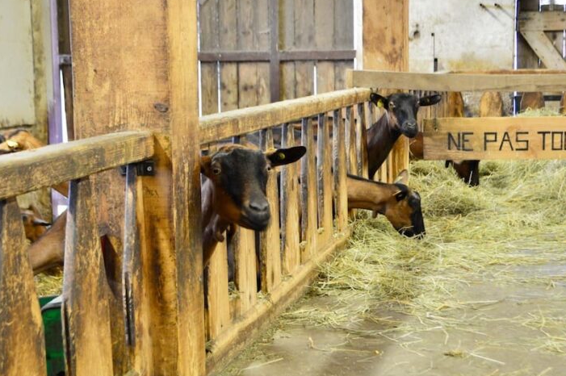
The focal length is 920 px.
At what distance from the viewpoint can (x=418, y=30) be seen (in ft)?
44.9

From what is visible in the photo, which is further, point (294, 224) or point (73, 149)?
point (294, 224)

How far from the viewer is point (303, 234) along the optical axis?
564 cm

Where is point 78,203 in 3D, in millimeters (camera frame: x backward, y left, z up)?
(-2886, 643, -50)

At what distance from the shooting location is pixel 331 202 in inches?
244

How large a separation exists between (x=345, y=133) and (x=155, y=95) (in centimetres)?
378

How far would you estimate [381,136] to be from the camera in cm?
776

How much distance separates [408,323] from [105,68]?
2289 millimetres

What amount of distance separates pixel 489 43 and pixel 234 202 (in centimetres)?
1050

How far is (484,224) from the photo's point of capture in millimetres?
7399

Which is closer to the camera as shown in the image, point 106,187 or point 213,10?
point 106,187

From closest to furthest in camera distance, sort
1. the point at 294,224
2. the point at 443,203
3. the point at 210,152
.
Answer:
the point at 210,152
the point at 294,224
the point at 443,203

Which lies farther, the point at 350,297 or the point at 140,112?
the point at 350,297

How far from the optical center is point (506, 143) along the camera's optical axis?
692 cm

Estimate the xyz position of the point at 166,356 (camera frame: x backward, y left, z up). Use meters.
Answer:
(-3.42, 0.44, -0.63)

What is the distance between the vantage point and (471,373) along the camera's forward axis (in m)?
4.00

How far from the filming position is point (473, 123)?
6959mm

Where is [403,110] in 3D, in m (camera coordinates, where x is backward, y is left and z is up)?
(-7.54, -0.98, 0.63)

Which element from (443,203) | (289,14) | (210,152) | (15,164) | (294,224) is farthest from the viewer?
(289,14)

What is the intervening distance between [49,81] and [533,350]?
6314mm

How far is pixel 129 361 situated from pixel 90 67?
1.07 m

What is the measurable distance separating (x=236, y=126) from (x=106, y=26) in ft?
3.27

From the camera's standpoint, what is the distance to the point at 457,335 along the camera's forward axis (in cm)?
458
